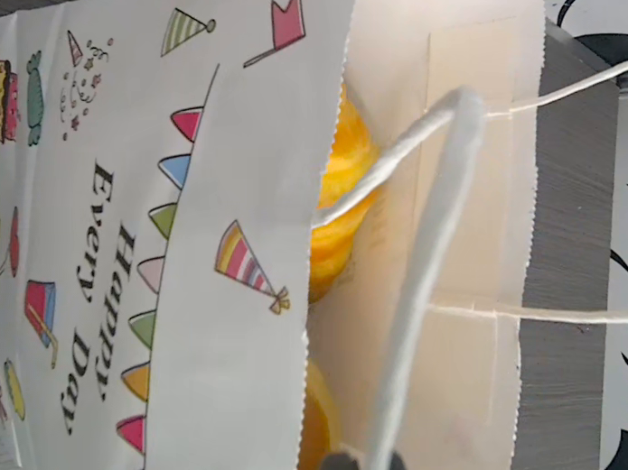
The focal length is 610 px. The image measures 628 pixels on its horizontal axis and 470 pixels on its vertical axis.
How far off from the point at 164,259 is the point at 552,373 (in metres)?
0.69

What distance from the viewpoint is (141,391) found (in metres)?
0.20

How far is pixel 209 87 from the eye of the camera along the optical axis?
186 millimetres

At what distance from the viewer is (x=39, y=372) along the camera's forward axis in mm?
259

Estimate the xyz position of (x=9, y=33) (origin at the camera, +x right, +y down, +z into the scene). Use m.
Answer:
(-0.150, -0.095, 0.301)

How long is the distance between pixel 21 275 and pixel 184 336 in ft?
0.42

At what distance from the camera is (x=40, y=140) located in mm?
264

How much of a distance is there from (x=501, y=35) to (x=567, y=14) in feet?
2.04

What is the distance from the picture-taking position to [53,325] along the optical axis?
24.5cm

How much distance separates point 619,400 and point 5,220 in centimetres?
83.7

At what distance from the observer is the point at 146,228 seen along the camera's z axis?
0.657 feet

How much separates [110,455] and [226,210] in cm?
8.7

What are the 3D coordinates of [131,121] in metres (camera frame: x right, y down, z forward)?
(-0.062, -0.038, 0.212)

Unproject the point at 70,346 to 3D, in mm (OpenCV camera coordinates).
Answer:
(-87, 36, 233)

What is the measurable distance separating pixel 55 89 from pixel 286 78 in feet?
0.44

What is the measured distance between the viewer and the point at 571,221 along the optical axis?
79.4cm

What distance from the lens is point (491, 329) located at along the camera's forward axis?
228mm

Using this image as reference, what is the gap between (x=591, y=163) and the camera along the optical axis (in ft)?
2.73
